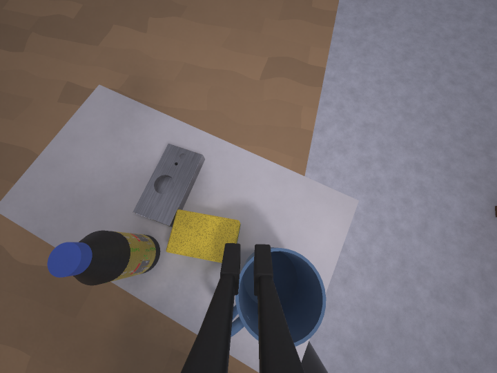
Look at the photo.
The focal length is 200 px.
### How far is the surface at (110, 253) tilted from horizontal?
Approx. 60°

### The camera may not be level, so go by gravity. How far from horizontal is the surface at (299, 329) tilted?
Approx. 90°

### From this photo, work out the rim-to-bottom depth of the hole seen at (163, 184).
Approx. 0.01 m

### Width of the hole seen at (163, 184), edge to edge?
Approx. 0.03 m

